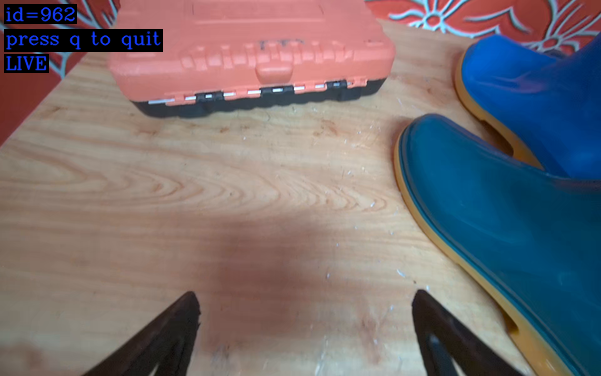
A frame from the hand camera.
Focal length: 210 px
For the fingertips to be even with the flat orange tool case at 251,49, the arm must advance 155 mm.
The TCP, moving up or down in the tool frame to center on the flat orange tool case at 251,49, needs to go 102 mm up.
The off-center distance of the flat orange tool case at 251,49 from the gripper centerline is 47 mm left.
